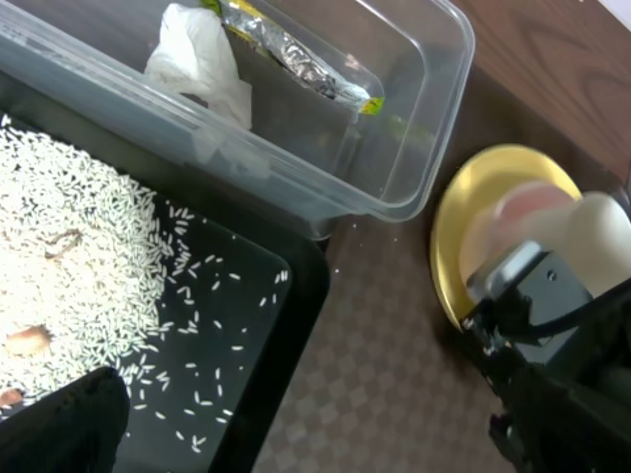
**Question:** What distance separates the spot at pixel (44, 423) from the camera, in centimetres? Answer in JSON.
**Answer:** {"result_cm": 7}

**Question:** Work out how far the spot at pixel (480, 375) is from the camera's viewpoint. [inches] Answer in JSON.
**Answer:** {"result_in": 14}

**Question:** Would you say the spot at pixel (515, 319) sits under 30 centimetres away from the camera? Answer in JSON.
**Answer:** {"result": true}

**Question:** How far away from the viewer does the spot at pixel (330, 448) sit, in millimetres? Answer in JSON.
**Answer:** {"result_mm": 289}

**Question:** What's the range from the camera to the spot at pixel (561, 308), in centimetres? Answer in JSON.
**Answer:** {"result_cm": 23}

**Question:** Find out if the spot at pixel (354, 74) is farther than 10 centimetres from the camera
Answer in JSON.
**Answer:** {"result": true}

